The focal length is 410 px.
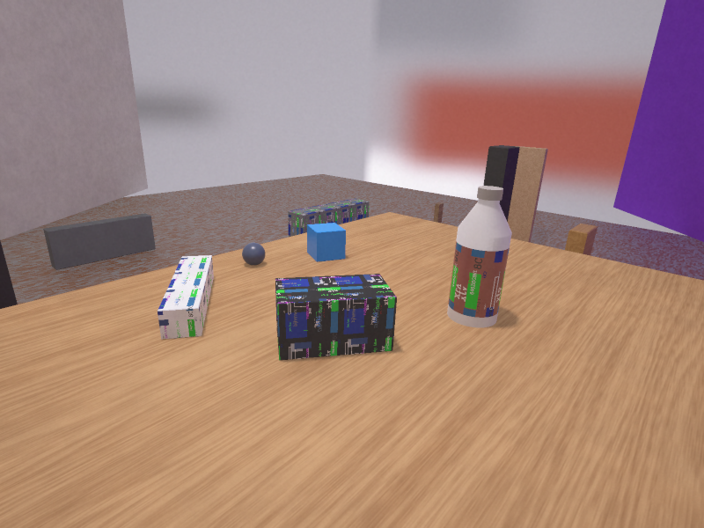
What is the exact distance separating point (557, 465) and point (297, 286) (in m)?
0.301

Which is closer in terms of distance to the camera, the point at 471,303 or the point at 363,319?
the point at 363,319

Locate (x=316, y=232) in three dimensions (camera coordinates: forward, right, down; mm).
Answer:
(738, -63, -56)

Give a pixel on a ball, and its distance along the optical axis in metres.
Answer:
(253,253), 0.706 metres

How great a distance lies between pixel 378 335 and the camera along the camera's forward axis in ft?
1.544

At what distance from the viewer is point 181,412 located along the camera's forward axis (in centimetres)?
37.4

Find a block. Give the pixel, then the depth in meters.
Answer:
[326,242], 0.749 meters

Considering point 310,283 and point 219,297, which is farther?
point 219,297

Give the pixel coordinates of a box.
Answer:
(333, 316)

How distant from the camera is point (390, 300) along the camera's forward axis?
45.8 centimetres

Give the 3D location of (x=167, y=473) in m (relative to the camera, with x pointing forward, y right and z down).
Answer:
(0.312, -0.139, 0.157)

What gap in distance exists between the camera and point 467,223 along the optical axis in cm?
51.8

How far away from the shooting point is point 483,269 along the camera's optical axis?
0.515m

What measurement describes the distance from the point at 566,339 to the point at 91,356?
1.830 ft

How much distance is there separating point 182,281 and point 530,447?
17.73 inches

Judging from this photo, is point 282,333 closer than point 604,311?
Yes

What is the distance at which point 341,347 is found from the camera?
0.466 metres

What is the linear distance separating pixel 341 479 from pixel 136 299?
0.418 meters

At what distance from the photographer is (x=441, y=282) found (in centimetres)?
68.3

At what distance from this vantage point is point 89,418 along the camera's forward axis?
1.190 feet

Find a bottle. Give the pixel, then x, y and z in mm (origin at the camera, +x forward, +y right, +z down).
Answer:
(480,261), at (513, 158, -3)
